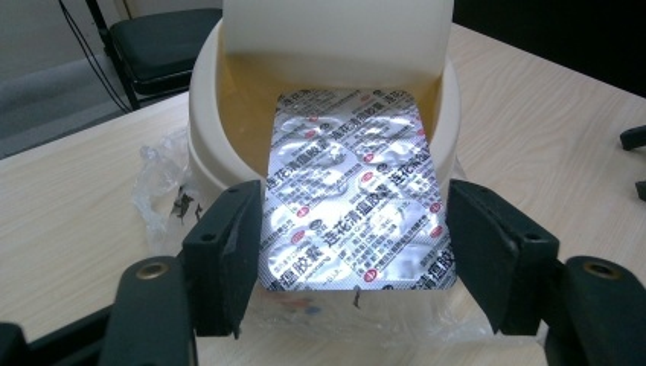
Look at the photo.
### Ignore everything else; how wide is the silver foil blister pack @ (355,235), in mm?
51 mm.

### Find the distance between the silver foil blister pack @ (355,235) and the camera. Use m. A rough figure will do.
0.09 m.

